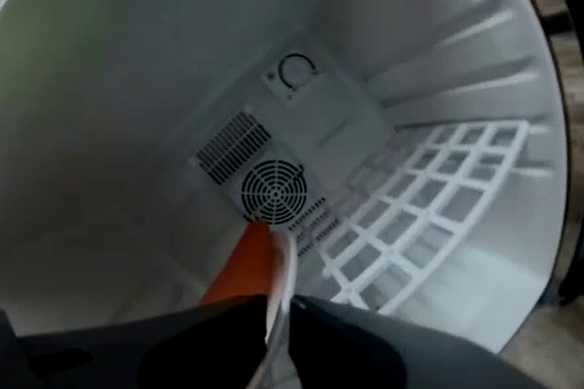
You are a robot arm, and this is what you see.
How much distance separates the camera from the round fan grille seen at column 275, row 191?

23.8 centimeters

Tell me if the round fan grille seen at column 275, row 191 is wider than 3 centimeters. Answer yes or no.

yes

